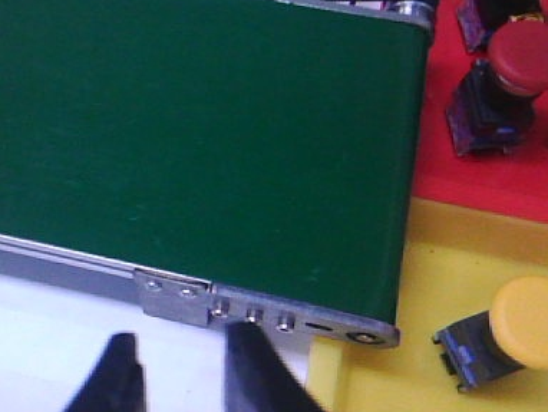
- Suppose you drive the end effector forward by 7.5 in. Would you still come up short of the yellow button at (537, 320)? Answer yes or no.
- no
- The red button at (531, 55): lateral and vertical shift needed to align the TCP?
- 6.2 in to the right and 0.6 in up.
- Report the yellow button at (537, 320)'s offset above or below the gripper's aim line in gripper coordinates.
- It's 2.9 in down.
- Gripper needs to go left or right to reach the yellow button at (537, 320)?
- I'd say right.
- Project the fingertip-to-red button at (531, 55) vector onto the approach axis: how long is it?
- Estimated 9.1 in.
